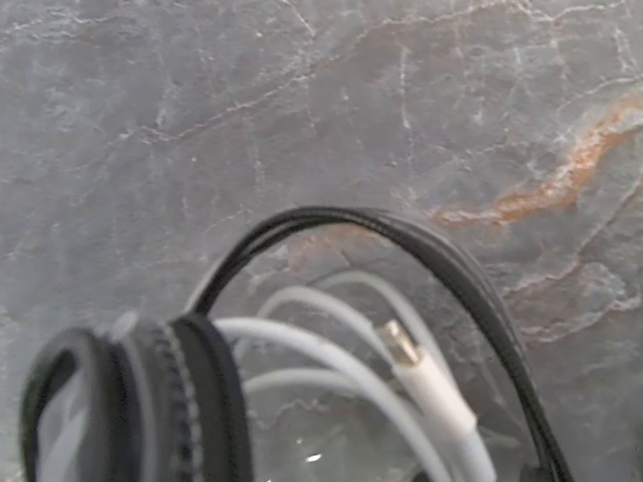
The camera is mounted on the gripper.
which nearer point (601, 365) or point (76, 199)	Point (601, 365).
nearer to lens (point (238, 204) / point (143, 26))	Point (238, 204).
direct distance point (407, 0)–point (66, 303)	5 inches.
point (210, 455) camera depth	3 inches.
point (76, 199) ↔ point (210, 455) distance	6 inches.
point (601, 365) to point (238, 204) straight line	4 inches.
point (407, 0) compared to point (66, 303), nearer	Point (407, 0).
